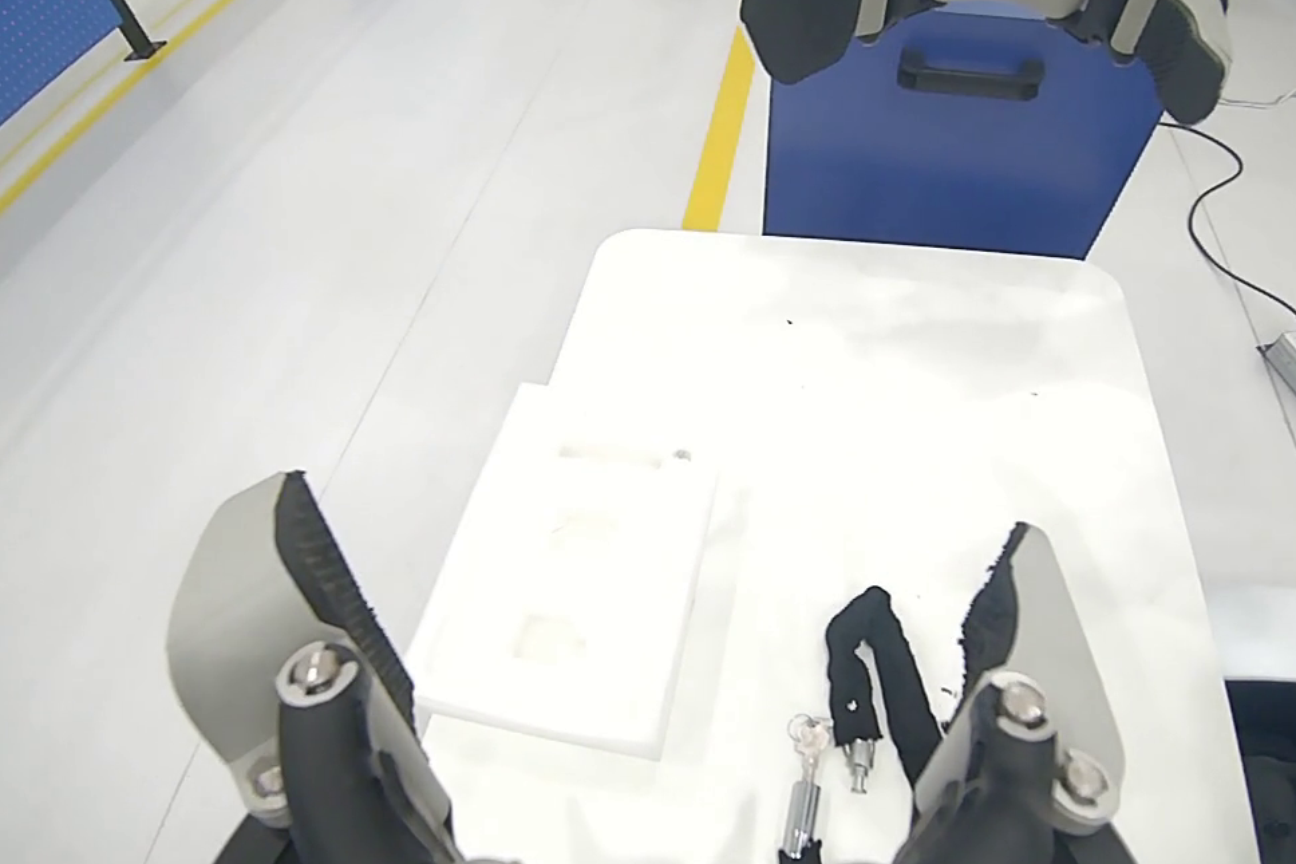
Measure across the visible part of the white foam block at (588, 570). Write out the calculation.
True size ≈ 19.9 cm
Endpoints: (453, 542), (692, 593)
Size in the image = √((692 − 453)² + (593 − 542)²) = 244 px
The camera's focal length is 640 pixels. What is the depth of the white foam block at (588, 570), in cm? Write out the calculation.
Distance = focal length × true size ÷ size in the image = 640 × 19.9 ÷ 244 = 52.2 cm
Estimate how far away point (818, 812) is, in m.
0.44
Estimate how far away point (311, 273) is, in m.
1.73
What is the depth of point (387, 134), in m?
2.08
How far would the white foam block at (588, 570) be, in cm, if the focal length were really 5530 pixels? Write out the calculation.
Distance = focal length × true size ÷ size in the image = 5530 × 19.9 ÷ 244 = 451.0 cm
